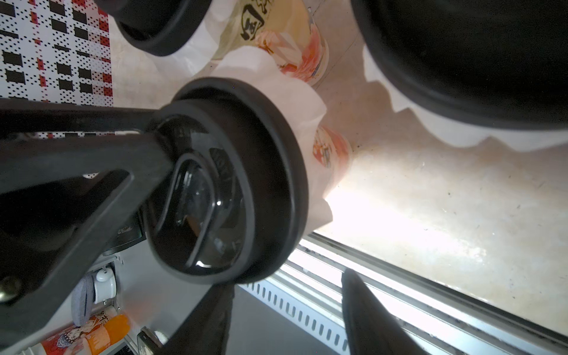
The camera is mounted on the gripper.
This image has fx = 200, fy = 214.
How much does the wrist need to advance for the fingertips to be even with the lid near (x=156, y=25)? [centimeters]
4.3 centimeters more.
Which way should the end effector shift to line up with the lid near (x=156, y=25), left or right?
Hmm, left.
